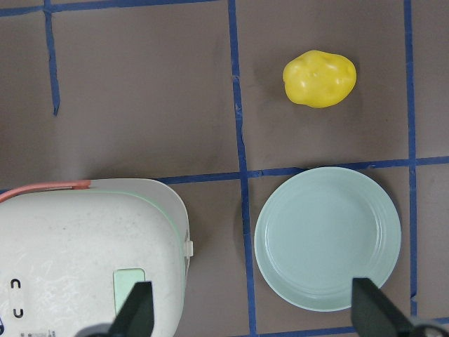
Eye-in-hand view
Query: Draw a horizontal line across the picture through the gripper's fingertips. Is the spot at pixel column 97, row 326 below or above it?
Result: below
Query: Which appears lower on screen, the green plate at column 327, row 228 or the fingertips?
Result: the fingertips
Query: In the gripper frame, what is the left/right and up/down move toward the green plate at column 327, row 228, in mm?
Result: right: 130, then down: 59
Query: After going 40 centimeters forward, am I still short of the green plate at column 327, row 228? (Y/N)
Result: N
